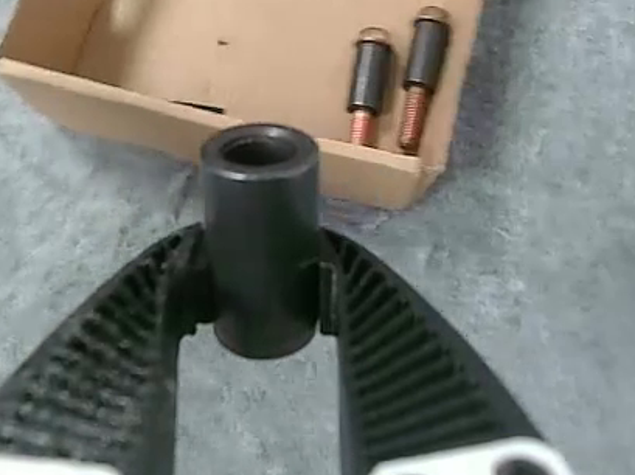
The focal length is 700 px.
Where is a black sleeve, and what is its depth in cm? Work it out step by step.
Pixel: (263, 233)
Edge pixels: (257, 124), (266, 357)
Apparent span = √((266 - 257)² + (357 - 124)²) = 233 px
True span ≈ 4.4 cm
Depth = focal length · true span / apparent span = 700 · 4.4 / 233 = 13.2 cm
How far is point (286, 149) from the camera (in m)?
0.130
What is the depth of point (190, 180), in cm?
34.9
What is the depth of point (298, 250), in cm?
12.6
